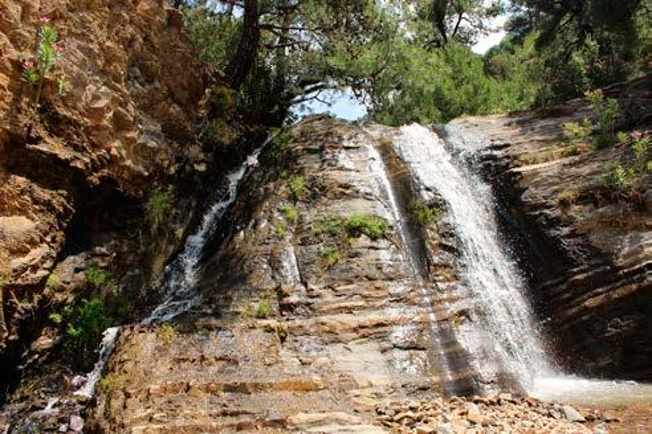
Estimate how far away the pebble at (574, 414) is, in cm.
621.9
